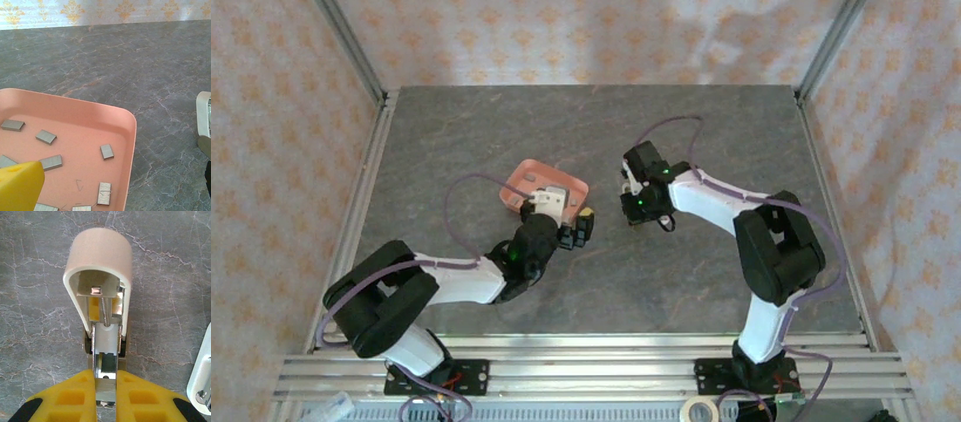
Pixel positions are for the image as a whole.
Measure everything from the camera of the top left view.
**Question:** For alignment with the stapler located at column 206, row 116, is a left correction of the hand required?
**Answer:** No

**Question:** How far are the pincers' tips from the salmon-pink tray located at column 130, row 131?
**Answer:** 11.7 centimetres

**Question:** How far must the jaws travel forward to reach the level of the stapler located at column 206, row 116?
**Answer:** 10.8 centimetres

